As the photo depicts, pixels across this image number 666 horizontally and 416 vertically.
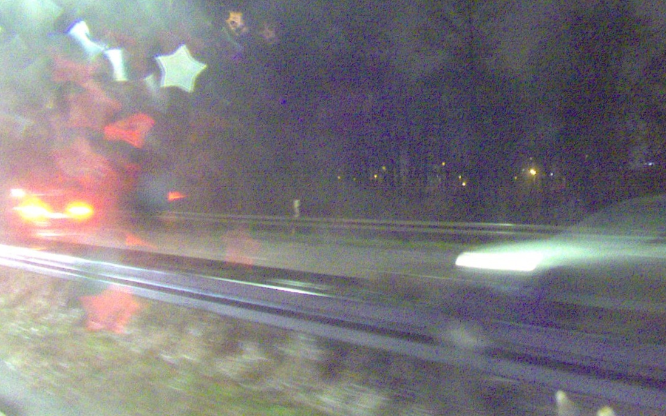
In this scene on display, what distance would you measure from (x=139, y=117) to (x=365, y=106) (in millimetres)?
33504

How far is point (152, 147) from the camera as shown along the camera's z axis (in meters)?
58.0

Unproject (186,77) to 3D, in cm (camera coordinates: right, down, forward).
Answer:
(-1192, -1044, 5003)

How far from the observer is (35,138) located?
1752 inches

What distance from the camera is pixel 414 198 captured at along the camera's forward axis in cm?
2495

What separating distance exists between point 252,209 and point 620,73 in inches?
698

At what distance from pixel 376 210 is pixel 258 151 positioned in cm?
730

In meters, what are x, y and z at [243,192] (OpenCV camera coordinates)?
(-3.94, -0.69, 27.34)

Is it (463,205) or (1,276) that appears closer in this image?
(1,276)

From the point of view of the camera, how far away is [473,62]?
41.5m

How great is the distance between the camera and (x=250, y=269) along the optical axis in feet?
39.6

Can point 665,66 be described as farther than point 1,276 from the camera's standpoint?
Yes

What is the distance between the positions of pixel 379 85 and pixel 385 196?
18.7 meters

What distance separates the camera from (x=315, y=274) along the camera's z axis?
441 inches

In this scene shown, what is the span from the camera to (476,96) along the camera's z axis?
41478 mm

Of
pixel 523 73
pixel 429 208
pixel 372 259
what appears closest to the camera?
pixel 372 259

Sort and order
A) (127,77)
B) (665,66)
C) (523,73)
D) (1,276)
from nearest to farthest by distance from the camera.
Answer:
(1,276)
(665,66)
(523,73)
(127,77)

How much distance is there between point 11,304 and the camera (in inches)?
330

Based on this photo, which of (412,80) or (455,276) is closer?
(455,276)

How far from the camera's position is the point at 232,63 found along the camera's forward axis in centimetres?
4805

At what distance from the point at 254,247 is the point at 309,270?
7.08 meters

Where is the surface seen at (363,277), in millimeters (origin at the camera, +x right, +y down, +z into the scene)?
(554, 1201, 10826)

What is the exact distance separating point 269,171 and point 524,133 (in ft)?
72.5
